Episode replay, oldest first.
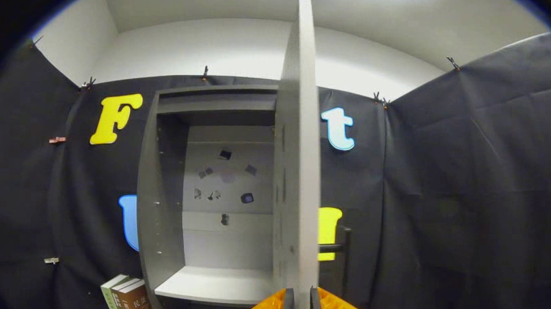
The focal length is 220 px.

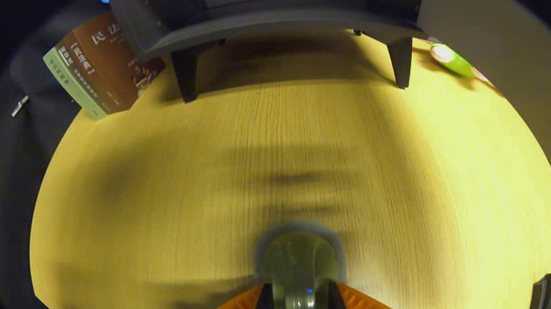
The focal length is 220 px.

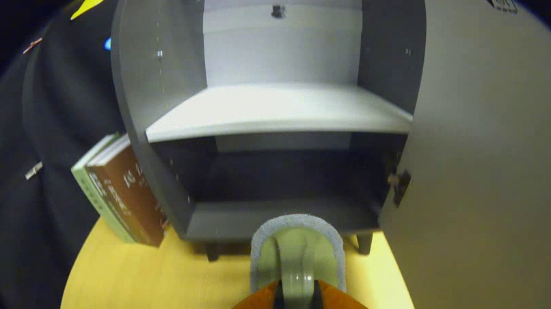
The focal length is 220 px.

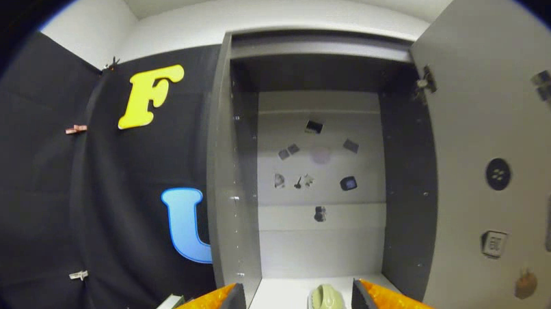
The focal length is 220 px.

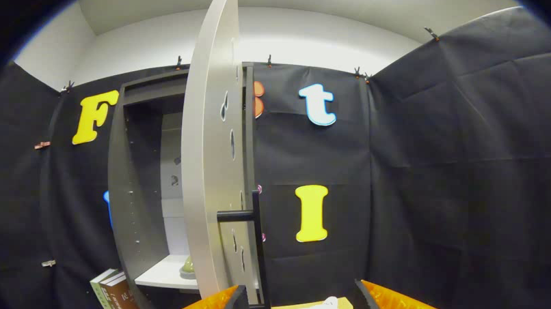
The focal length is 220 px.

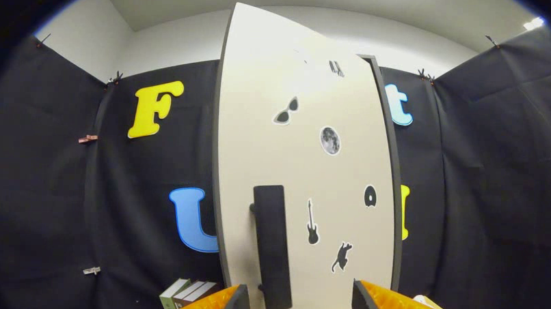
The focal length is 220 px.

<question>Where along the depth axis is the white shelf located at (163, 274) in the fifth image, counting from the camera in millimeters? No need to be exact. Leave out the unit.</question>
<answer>484</answer>
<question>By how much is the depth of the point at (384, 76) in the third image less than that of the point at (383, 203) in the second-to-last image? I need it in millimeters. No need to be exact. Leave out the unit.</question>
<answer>632</answer>
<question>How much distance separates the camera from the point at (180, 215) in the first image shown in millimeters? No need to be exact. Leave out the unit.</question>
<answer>699</answer>
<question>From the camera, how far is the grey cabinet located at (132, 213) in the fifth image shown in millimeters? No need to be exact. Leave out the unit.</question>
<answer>525</answer>
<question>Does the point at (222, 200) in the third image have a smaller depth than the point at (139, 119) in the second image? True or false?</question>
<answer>False</answer>
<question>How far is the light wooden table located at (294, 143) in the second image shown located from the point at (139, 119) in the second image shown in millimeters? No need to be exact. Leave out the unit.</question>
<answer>235</answer>
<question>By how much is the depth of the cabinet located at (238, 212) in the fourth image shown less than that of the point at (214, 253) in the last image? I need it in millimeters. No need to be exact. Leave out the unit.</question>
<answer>306</answer>
